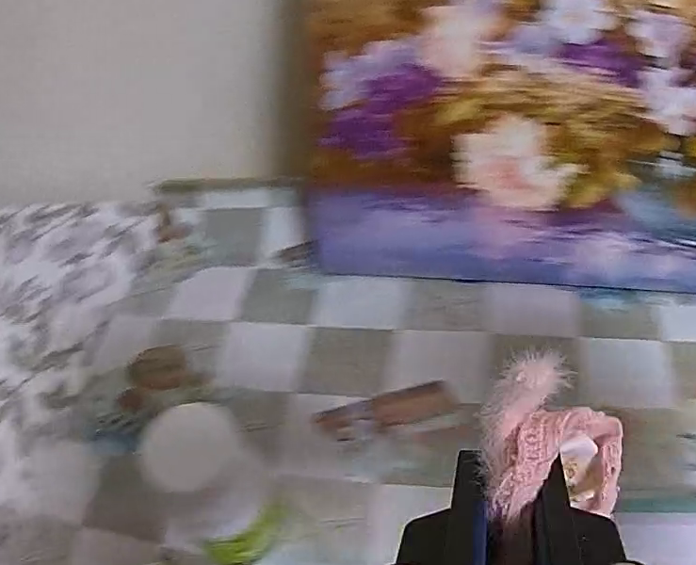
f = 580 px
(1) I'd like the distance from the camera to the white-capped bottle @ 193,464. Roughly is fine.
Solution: Its depth is about 25cm.
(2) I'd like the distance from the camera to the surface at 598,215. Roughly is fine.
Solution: Its depth is about 40cm.
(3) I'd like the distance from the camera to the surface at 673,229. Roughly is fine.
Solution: Its depth is about 39cm.
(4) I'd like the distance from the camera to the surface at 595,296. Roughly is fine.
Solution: Its depth is about 42cm.
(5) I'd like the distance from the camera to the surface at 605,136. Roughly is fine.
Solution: Its depth is about 37cm.
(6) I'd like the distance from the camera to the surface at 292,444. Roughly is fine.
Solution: Its depth is about 37cm.
